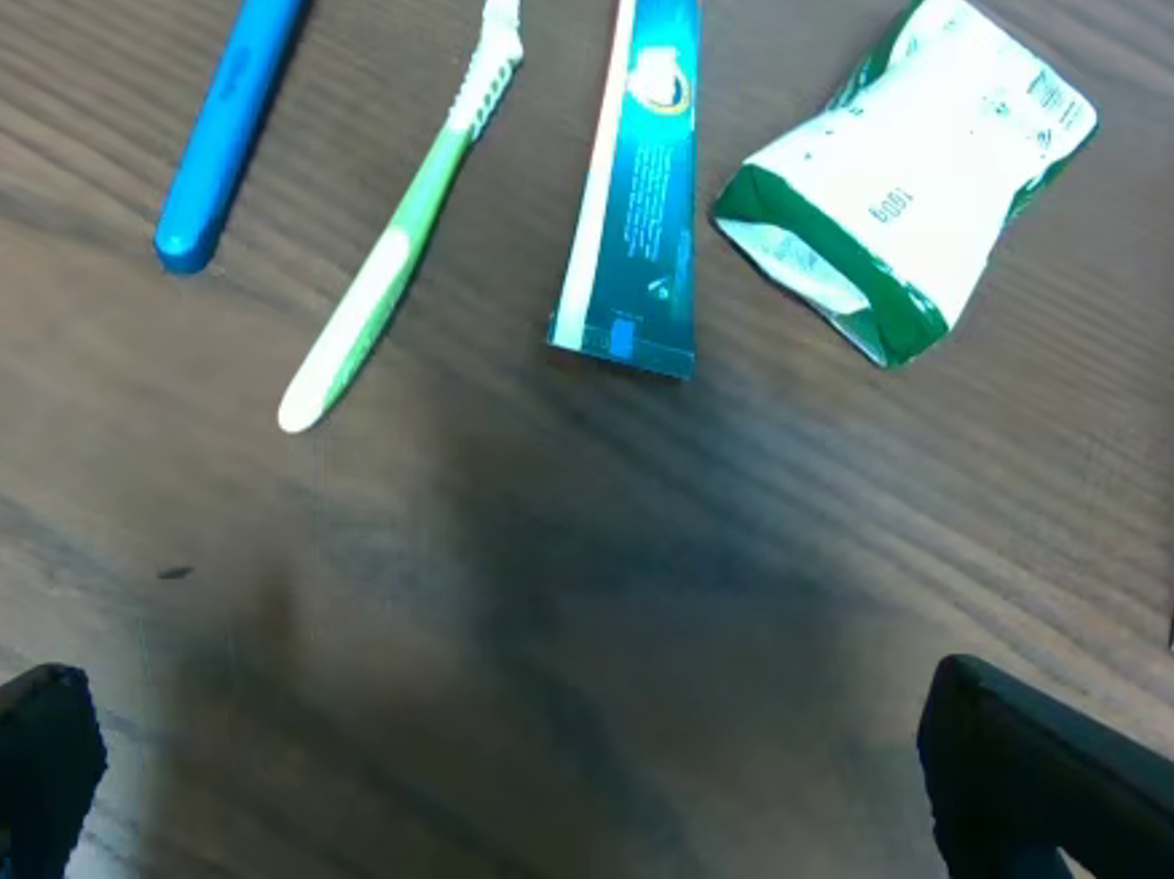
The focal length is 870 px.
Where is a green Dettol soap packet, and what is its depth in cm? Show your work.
Position in the image: (867, 207)
Edges: (828, 106), (996, 240)
Size in the image = sqrt((996 - 828)^2 + (240 - 106)^2) = 215 px
Actual size: about 4.7 cm
Depth = focal length * actual size / size in the image = 870 * 4.7 / 215 = 19.0 cm
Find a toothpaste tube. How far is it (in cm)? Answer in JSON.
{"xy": [623, 314], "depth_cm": 19.1}
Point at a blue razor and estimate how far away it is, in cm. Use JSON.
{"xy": [188, 237], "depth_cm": 18.3}
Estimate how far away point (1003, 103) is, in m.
0.200
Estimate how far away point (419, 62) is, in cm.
22.1
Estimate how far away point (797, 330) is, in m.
0.205
